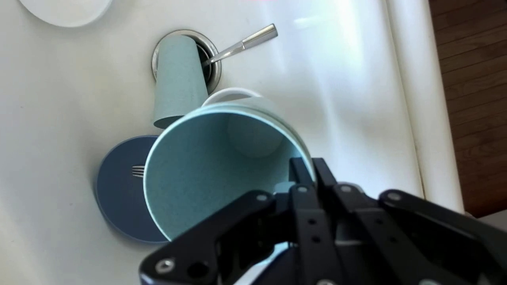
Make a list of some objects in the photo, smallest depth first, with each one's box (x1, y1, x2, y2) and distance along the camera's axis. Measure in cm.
1. metal spoon: [202, 24, 278, 67]; 45.0 cm
2. blue plate: [95, 136, 168, 243]; 47.3 cm
3. metal sink drain: [152, 30, 221, 94]; 47.5 cm
4. metal fork: [132, 165, 145, 178]; 50.1 cm

